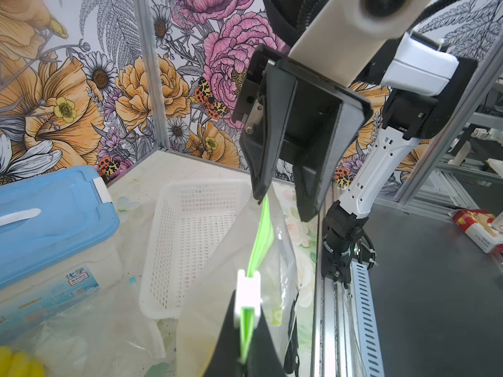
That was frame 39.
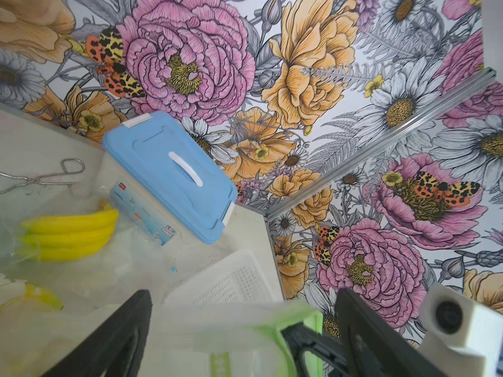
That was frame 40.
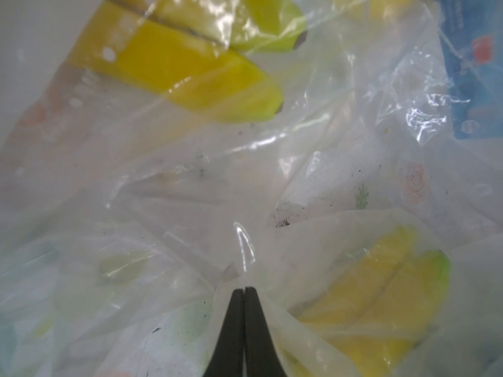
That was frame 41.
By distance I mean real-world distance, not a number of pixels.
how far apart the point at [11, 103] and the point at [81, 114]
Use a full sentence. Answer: The vector from the point at [11, 103] to the point at [81, 114] has a length of 2.7 cm.
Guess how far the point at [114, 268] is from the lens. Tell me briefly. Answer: The point at [114, 268] is at a depth of 12.6 cm.
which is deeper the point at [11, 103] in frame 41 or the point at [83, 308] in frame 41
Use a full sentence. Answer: Comparing how far the point at [11, 103] in frame 41 and the point at [83, 308] in frame 41 are from the camera, the farther is the point at [83, 308] in frame 41.
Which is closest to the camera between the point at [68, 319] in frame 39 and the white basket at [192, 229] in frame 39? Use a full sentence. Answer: For the point at [68, 319] in frame 39 versus the white basket at [192, 229] in frame 39, closer to the camera is the point at [68, 319] in frame 39.
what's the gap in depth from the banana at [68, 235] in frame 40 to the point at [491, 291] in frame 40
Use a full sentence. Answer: The extra depth of the point at [491, 291] in frame 40 over the banana at [68, 235] in frame 40 is 18.2 cm.
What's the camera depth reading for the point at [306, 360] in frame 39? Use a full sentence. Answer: Seen from the camera, the point at [306, 360] in frame 39 lies at a depth of 41.6 cm.
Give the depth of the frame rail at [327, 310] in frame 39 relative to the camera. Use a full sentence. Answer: The estimated depth of the frame rail at [327, 310] in frame 39 from the camera is 49.0 cm.
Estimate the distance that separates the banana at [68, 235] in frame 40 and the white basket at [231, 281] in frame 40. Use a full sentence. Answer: The Euclidean distance from the banana at [68, 235] in frame 40 to the white basket at [231, 281] in frame 40 measures 46.4 cm.
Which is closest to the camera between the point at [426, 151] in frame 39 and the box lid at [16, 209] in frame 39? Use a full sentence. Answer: Comparing the point at [426, 151] in frame 39 with the box lid at [16, 209] in frame 39, the nearer to the camera is the box lid at [16, 209] in frame 39.
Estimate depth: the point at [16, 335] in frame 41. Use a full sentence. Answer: The point at [16, 335] in frame 41 lies at roughly 10.8 cm from the camera.
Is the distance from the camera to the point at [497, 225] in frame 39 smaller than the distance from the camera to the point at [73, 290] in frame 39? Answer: No.
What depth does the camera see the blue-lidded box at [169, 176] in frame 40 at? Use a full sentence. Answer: The depth of the blue-lidded box at [169, 176] in frame 40 is 49.2 cm.
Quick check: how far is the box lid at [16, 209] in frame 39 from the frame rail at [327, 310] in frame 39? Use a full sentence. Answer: In the real scene, the box lid at [16, 209] in frame 39 and the frame rail at [327, 310] in frame 39 are separated by 65.4 cm, point to point.
